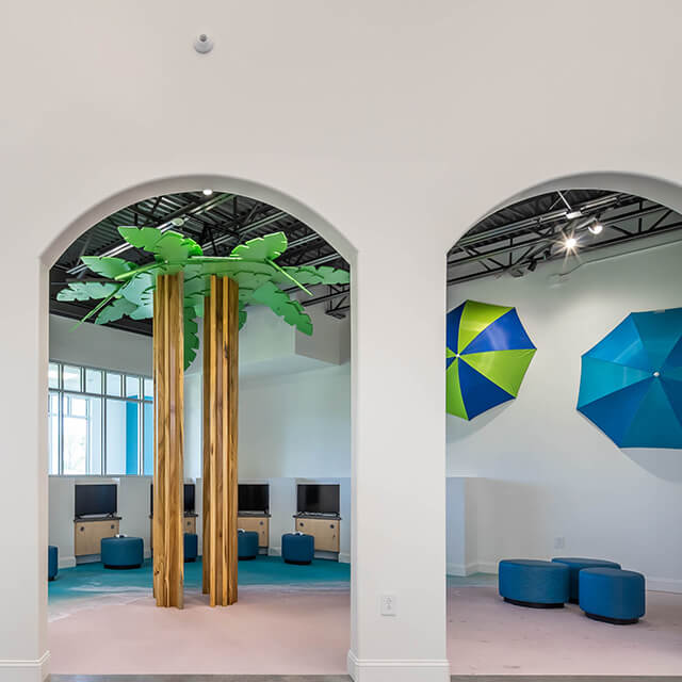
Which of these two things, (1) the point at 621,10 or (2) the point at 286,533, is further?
(2) the point at 286,533

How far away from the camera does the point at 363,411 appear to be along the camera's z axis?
4523 millimetres

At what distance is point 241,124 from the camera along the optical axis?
466 centimetres

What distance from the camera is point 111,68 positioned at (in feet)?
15.2

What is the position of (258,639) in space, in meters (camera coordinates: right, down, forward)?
(-0.65, 2.37, 5.63)

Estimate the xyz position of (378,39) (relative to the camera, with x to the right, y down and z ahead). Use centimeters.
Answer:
(25, -200, 471)

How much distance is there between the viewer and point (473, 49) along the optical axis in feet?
15.4

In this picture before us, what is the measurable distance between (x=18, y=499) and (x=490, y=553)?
684 centimetres

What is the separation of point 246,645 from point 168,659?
0.65 m

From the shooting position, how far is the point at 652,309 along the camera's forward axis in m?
8.67

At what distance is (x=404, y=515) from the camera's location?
4480mm

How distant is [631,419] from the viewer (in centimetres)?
857

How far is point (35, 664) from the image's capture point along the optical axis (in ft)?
14.2

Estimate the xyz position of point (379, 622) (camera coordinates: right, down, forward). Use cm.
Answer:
(24, 174, 439)

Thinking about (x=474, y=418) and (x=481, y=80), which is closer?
(x=481, y=80)

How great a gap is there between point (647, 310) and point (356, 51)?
564cm

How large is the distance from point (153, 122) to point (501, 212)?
213 inches

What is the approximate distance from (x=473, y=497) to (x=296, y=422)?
165 inches

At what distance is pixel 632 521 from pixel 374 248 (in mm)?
5785

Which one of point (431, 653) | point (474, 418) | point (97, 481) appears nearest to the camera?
point (431, 653)

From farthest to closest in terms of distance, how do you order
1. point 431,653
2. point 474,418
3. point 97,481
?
1. point 97,481
2. point 474,418
3. point 431,653

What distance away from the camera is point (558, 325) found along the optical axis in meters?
9.46

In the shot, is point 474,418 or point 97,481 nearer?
point 474,418
